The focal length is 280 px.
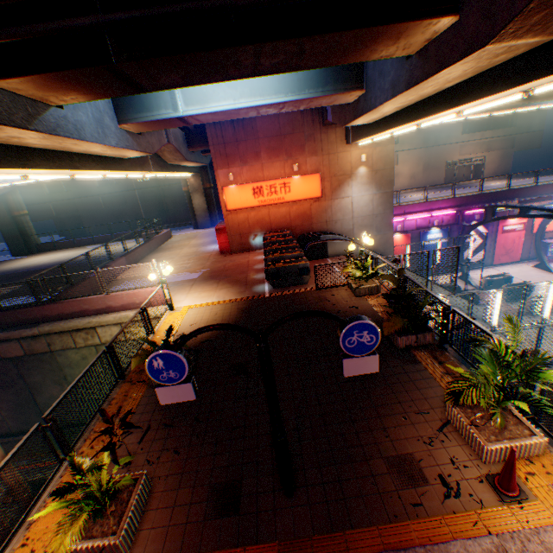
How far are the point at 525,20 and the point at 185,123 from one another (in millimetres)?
11273

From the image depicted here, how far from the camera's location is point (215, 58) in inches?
238

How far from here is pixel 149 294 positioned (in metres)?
12.8

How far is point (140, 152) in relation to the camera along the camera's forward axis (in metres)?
12.4

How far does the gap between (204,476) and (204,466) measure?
0.21m

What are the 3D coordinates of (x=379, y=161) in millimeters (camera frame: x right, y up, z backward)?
(7078, 7907, -18953)

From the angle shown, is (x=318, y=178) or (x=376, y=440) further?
(x=318, y=178)

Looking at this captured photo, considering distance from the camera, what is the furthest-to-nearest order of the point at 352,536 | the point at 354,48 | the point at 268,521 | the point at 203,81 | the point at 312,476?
1. the point at 203,81
2. the point at 354,48
3. the point at 312,476
4. the point at 268,521
5. the point at 352,536

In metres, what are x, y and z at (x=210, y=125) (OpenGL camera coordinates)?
(-4.21, 9.61, -17.62)

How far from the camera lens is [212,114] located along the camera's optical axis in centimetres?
1105

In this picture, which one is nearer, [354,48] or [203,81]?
[354,48]

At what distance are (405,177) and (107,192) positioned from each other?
4583 centimetres

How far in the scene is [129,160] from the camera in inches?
561

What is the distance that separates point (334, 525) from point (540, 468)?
3.56 metres

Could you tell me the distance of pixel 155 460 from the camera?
5684mm

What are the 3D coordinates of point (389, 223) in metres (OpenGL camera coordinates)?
(8.35, 3.94, -20.48)

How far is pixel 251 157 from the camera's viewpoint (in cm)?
1841

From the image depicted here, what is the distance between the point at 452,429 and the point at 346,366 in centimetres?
344

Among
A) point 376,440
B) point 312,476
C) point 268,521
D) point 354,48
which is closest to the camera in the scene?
point 268,521

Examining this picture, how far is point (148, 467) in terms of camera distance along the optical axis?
18.3 ft

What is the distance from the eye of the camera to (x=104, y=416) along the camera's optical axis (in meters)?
4.72

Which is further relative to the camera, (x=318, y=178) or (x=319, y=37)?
(x=318, y=178)

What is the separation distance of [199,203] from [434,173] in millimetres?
36624
